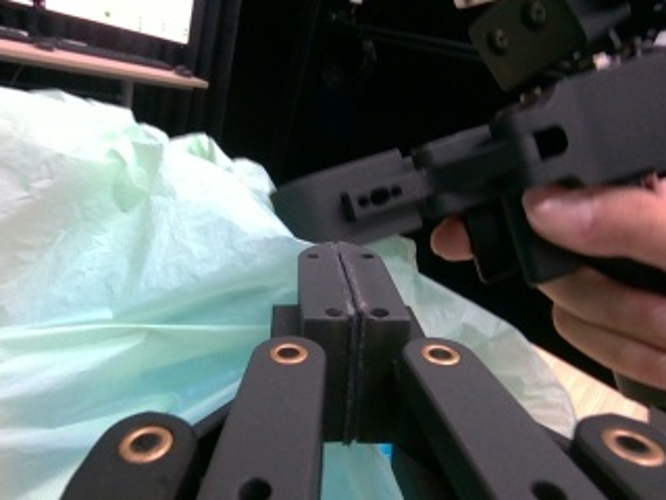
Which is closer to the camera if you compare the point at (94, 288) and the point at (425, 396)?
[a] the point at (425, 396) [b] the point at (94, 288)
[a] the point at (425, 396)
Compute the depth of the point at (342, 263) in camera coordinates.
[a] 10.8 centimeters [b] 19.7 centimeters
[a] 10.8 centimeters
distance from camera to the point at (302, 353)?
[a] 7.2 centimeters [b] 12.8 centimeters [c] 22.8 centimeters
[a] 7.2 centimeters
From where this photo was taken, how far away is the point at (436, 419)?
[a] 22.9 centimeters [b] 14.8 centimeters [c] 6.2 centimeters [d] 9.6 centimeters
[c] 6.2 centimeters
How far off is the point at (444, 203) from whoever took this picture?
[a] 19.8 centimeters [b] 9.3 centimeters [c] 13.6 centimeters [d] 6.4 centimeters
[c] 13.6 centimeters
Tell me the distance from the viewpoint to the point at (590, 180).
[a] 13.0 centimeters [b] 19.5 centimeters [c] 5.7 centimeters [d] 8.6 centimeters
[a] 13.0 centimeters
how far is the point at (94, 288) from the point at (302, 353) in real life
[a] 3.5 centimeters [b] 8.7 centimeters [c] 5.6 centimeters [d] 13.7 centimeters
[b] 8.7 centimeters
